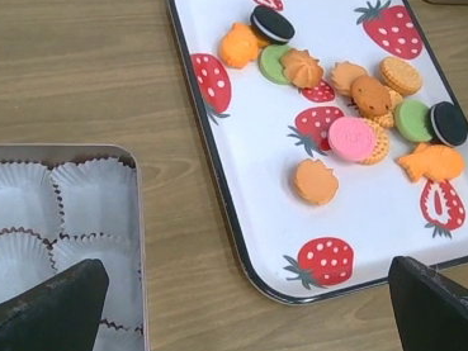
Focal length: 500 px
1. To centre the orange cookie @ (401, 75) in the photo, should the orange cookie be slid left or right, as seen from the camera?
left
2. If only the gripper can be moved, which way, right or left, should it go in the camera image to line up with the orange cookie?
right
